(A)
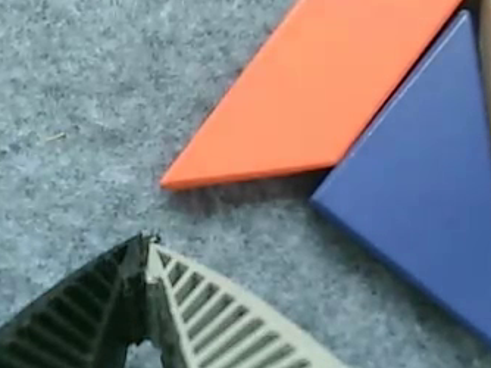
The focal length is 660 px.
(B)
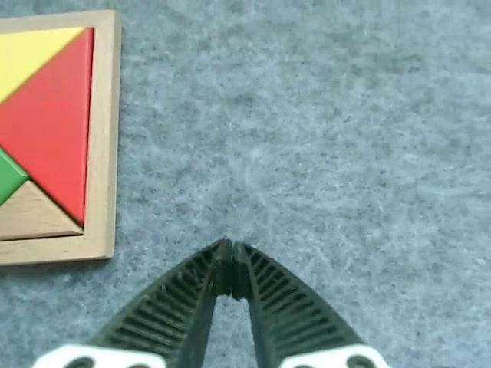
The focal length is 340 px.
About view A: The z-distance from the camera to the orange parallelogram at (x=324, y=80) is 12.7 centimeters.
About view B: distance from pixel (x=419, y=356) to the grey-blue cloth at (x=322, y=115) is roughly 10.8 centimeters
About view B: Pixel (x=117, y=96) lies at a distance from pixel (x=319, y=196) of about 10.6 centimeters.
